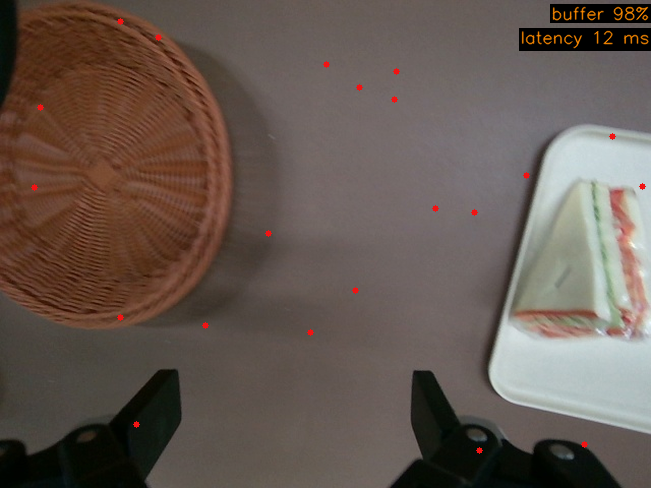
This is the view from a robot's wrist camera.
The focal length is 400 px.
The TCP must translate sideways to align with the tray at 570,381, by 0.247 metres to the right.
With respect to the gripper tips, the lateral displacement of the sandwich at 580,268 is 0.214 metres to the right.
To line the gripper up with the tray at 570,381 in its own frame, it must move 0.110 metres down.
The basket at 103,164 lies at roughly 0.393 metres from the camera.
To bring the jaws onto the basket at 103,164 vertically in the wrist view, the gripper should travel 0.098 metres up.
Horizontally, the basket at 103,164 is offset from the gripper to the left.
